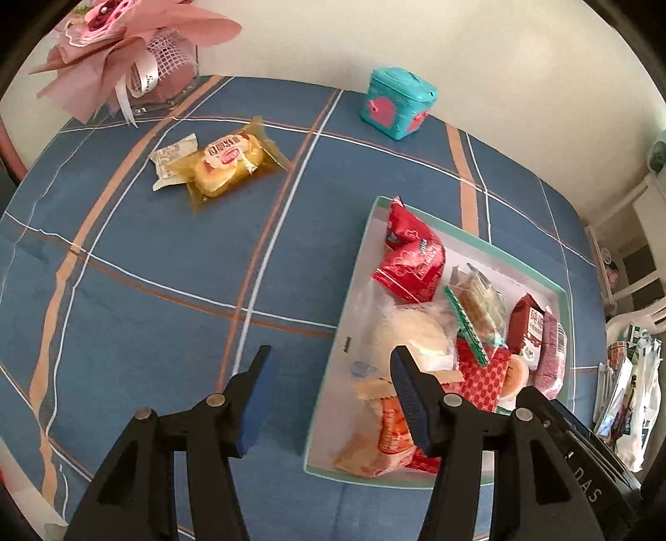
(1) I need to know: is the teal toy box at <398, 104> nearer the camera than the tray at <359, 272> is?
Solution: No.
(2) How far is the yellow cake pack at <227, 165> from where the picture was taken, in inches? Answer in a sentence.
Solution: Measured from the camera, the yellow cake pack at <227, 165> is 7.6 inches away.
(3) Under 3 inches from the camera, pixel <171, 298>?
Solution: No.
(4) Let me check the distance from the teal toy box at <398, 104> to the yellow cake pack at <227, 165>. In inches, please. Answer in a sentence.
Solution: The estimated distance from the yellow cake pack at <227, 165> to the teal toy box at <398, 104> is 8.6 inches.
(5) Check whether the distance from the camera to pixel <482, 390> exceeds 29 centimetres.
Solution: No.
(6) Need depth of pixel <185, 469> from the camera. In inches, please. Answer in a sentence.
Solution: In camera coordinates, pixel <185, 469> has a depth of 5.3 inches.
